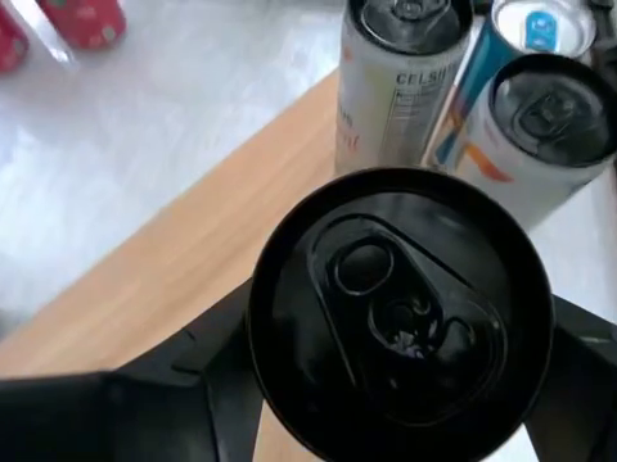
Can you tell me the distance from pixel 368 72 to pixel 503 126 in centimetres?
6.1

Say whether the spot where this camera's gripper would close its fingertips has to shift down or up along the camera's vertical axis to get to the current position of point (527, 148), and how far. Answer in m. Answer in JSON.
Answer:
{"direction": "up", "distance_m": 0.051}

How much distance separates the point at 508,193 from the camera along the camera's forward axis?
0.570 feet

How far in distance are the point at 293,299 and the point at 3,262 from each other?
360 millimetres

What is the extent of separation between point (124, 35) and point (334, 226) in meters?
0.460

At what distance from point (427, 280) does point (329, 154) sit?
24.4cm

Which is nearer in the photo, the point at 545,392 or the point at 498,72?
the point at 545,392

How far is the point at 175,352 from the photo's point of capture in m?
0.068

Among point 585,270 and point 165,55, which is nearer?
point 585,270

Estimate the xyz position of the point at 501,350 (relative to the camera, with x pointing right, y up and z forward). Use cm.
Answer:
(3.8, -2.3, 7.7)

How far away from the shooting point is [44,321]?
0.889 feet

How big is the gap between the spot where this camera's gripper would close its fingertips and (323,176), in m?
0.208

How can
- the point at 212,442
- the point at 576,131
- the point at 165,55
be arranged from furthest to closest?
1. the point at 165,55
2. the point at 576,131
3. the point at 212,442

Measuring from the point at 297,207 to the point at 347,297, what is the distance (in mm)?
20

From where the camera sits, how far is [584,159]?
5.92 inches

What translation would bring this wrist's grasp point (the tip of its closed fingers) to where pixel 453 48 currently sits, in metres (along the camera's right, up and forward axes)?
(0.041, 0.094, 0.059)

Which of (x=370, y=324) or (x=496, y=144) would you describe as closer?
(x=370, y=324)

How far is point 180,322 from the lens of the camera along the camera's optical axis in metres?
0.273

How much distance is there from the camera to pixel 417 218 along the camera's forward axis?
0.281 ft

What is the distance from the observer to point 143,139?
0.393 meters

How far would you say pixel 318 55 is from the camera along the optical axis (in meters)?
0.434

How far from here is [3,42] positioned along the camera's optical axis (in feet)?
1.320

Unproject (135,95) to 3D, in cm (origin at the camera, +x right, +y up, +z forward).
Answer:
(-16.7, 13.2, 41.4)

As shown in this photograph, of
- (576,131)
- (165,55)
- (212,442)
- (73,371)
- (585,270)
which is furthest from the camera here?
(165,55)

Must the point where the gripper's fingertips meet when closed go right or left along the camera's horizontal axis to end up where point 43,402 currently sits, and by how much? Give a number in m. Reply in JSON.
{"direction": "left", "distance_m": 0.042}

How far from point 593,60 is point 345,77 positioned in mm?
375

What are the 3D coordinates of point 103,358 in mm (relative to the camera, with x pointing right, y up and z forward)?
(-126, -79, 265)
